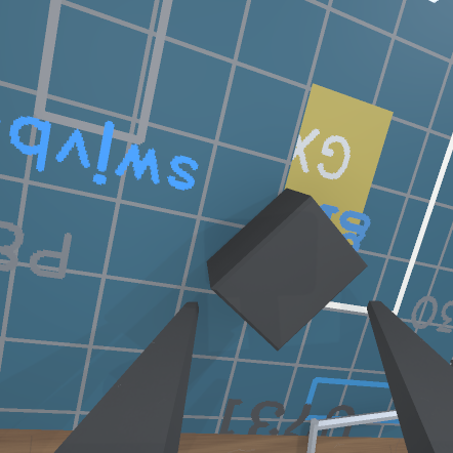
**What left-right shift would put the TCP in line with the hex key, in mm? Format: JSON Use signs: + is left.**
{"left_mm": -40}

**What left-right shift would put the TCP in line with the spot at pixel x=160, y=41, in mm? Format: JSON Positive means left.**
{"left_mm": 49}

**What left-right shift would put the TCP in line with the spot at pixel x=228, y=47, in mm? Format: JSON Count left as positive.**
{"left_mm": 23}

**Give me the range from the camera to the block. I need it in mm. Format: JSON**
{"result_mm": 114}

